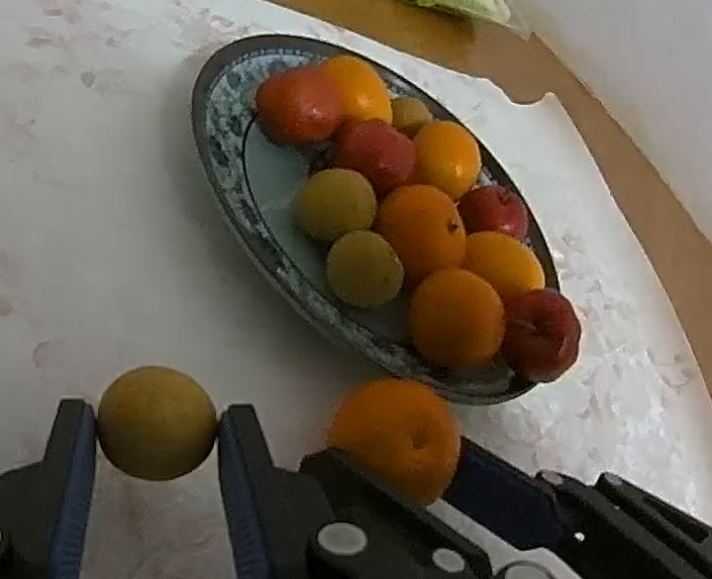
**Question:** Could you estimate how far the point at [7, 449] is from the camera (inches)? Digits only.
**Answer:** 4.7

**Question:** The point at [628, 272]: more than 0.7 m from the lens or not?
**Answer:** no

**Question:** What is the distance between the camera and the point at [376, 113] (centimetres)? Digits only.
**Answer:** 24.4

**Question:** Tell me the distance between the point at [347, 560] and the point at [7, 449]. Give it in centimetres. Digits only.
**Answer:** 8.6

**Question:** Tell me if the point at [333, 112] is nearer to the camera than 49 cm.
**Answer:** yes

